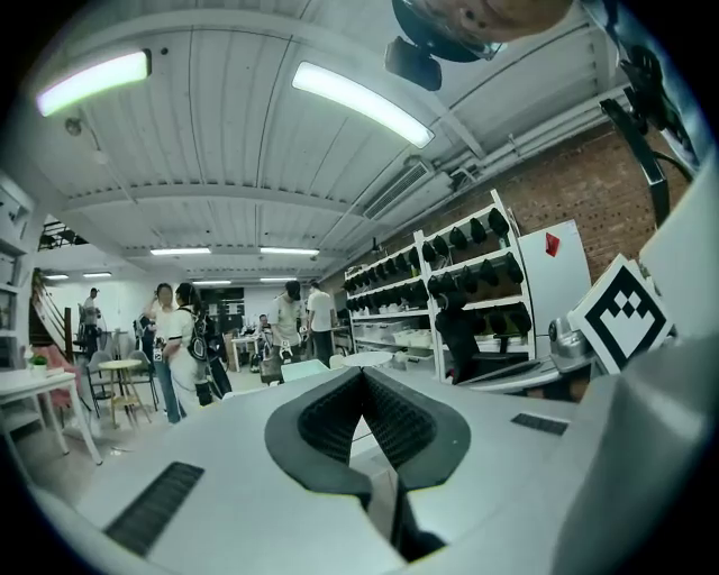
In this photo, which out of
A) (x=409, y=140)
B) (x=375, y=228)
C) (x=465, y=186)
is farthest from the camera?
(x=375, y=228)

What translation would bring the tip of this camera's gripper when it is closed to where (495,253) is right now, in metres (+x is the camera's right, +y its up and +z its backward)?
(1.361, 0.359, -1.270)

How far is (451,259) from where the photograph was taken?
2401 millimetres

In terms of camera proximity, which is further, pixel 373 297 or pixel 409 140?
pixel 373 297

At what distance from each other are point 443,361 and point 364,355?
993 millimetres

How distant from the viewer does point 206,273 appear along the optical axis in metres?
4.339

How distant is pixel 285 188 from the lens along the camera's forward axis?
7.492ft

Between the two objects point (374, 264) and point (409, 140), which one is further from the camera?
point (374, 264)

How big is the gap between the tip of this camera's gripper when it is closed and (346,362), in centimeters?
172.9

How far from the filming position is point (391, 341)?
253.3cm

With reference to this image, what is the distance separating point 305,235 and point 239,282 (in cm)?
298.5

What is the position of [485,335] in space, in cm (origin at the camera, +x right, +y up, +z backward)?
(134.8, -53.6, -148.2)

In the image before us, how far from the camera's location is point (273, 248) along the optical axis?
344.4 cm

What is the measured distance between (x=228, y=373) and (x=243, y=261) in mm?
3113

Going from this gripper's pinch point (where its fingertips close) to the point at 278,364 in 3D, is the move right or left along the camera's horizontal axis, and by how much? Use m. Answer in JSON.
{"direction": "left", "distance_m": 0.898}

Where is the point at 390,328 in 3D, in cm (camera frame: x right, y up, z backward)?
(51.4, -68.6, -253.4)

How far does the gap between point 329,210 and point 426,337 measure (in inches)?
96.16

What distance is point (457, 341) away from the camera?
4.217 ft

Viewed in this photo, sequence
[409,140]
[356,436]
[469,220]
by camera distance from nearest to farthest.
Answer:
[356,436] < [409,140] < [469,220]

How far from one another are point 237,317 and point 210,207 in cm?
374.2

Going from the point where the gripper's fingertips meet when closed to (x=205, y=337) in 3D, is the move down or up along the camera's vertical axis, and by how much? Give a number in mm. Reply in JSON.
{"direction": "down", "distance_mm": 480}

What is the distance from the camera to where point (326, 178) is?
224.4 centimetres

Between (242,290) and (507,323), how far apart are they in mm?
6386

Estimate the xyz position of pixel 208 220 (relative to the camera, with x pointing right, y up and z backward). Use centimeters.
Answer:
(-282.8, 121.2, -249.3)

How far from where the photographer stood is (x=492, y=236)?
6.211 feet

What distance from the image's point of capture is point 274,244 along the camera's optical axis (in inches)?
160.49

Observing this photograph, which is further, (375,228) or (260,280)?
(260,280)
